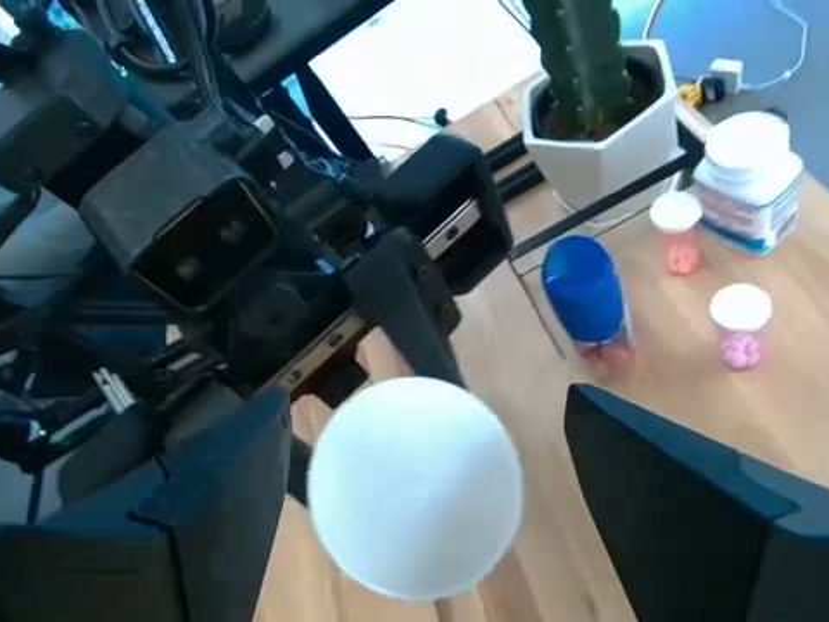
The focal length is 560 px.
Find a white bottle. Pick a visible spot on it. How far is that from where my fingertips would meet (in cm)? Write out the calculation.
Where the fingertips would meet: pixel (438, 408), depth ≈ 10.9 cm
White bottle: pixel (746, 187), depth ≈ 31.6 cm
Ahead = object depth − fingertip depth = 31.6 − 10.9 = 20.7 cm
Right of the fingertips ≈ 19.6 cm
Down from the fingertips ≈ -9.0 cm
Total distance = √(ahead² + right² + down²) = √(20.7² + 19.6² + (-9.0)²) = 29.9 cm
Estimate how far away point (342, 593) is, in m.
0.535
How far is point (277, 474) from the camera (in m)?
0.094
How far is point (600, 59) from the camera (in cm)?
46.2
